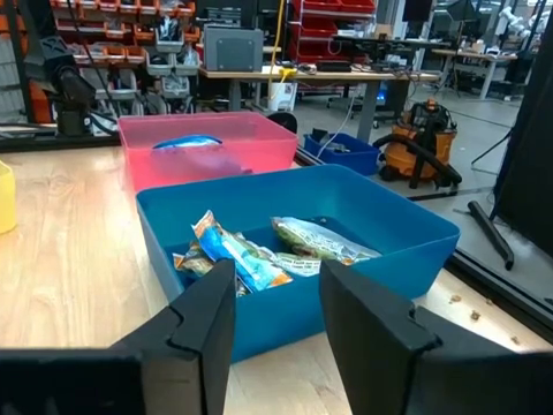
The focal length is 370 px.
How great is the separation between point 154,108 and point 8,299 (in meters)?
1.780

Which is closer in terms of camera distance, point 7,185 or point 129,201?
point 7,185

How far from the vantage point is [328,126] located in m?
3.124

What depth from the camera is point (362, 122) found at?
2.795m

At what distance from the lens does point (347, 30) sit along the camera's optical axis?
336.5 centimetres

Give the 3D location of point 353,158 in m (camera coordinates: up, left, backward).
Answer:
(0.303, -0.466, -2.367)

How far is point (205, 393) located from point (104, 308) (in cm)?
27.2

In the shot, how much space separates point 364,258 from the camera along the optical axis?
0.345m

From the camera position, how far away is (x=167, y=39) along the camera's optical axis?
180.4 cm

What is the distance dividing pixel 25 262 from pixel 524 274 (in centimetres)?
191.0

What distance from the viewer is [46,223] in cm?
40.5

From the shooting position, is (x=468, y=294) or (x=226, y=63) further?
(x=226, y=63)

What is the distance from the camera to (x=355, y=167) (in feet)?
7.931

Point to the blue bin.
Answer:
[380,246]

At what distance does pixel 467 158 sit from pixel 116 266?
3.025 meters

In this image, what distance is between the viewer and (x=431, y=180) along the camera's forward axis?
247.0cm

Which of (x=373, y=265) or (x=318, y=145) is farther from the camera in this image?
(x=318, y=145)

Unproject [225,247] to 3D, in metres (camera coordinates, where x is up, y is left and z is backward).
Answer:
(-0.033, 0.044, -0.311)
